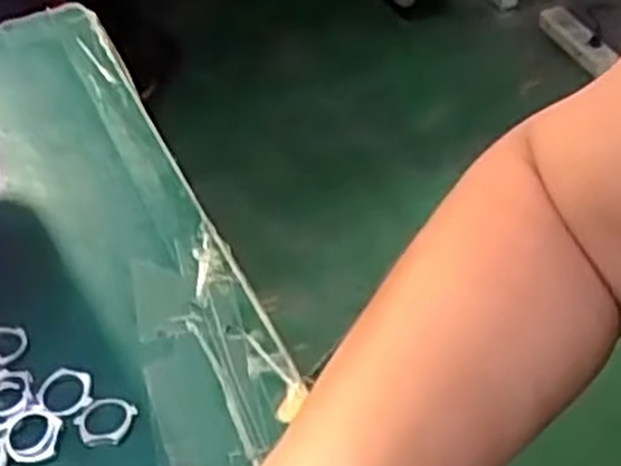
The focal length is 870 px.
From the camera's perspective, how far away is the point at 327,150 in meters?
1.517

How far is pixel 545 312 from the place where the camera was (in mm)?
318

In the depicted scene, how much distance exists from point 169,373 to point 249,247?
106.2 cm

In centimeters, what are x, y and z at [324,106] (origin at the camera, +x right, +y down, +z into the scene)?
(2.6, -23.9, 164.4)

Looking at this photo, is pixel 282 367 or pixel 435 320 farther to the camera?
pixel 282 367

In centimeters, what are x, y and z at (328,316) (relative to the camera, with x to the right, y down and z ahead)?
(2.9, 13.2, 136.1)

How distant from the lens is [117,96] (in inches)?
19.72

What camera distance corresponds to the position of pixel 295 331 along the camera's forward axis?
1.327 meters

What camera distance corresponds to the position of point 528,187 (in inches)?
13.52

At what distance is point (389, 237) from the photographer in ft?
4.844

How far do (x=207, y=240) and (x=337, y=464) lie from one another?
7.00 inches

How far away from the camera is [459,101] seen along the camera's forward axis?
1679 millimetres

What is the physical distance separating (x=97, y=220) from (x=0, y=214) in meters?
0.048

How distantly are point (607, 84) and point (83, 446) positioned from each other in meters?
0.241

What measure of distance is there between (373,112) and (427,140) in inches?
4.66

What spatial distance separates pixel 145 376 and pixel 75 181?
141mm

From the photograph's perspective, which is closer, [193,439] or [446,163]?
[193,439]

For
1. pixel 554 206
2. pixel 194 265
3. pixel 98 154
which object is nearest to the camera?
pixel 554 206

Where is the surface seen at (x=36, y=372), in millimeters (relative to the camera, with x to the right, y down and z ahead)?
(-115, 58, 363)

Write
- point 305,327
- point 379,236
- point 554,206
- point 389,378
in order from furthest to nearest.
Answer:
point 379,236
point 305,327
point 554,206
point 389,378

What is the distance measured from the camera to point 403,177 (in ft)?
5.002

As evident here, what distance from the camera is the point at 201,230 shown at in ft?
1.373

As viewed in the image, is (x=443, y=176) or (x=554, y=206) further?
(x=443, y=176)
